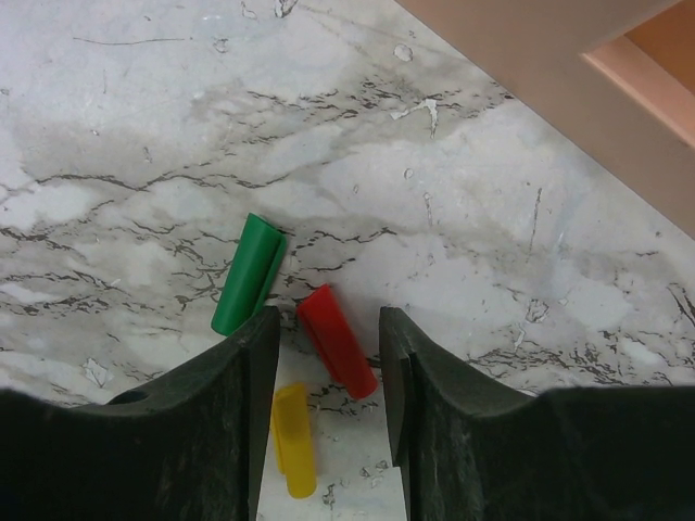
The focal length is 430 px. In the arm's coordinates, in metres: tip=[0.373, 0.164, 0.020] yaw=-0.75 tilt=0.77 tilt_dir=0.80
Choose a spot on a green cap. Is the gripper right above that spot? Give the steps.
Green cap: pixel (262, 246)
Spot straight below the gripper: (329, 314)
Offset right in the picture ≈ -0.022 m
Offset up in the picture ≈ 0.025 m
Picture right, in the arm's axes = (cos(yaw), sin(yaw)) = (cos(-0.75), sin(-0.75)) = (0.732, -0.682)
Picture up, in the arm's axes = (-sin(yaw), cos(yaw)) = (0.682, 0.732)
Move = offset right * picture right + offset up * picture up = -0.022 * (0.732, -0.682) + 0.025 * (0.682, 0.732) = (0.001, 0.033) m
Goal = tip + move = (0.373, 0.164) + (0.001, 0.033) = (0.374, 0.197) m
Distance to move = sqrt(0.001^2 + 0.033^2) = 0.033 m
Lined up (within 0.02 m)? 0.033 >= 0.02, so no
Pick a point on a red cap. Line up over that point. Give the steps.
Red cap: pixel (319, 314)
Spot straight below the gripper: (329, 314)
Offset right in the picture ≈ -0.003 m
Offset up in the picture ≈ 0.002 m
Picture right, in the arm's axes = (cos(yaw), sin(yaw)) = (cos(-0.75), sin(-0.75)) = (0.732, -0.682)
Picture up, in the arm's axes = (-sin(yaw), cos(yaw)) = (0.682, 0.732)
Move = offset right * picture right + offset up * picture up = -0.003 * (0.732, -0.682) + 0.002 * (0.682, 0.732) = (-0.001, 0.004) m
Goal = tip + move = (0.373, 0.164) + (-0.001, 0.004) = (0.372, 0.168) m
Distance to move = sqrt((-0.001)^2 + 0.004^2) = 0.004 m
Lined up before the move (within 0.02 m)? 0.004 < 0.02, so yes
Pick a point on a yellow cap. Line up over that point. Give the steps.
Yellow cap: pixel (290, 429)
Spot straight below the gripper: (329, 314)
Offset right in the picture ≈ -0.014 m
Offset up in the picture ≈ -0.041 m
Picture right, in the arm's axes = (cos(yaw), sin(yaw)) = (cos(-0.75), sin(-0.75)) = (0.732, -0.682)
Picture up, in the arm's axes = (-sin(yaw), cos(yaw)) = (0.682, 0.732)
Move = offset right * picture right + offset up * picture up = -0.014 * (0.732, -0.682) + (-0.041) * (0.682, 0.732) = (-0.038, -0.020) m
Goal = tip + move = (0.373, 0.164) + (-0.038, -0.020) = (0.335, 0.144) m
Distance to move = sqrt((-0.038)^2 + (-0.020)^2) = 0.043 m
Lined up before the move (within 0.02 m)? 0.043 >= 0.02, so no
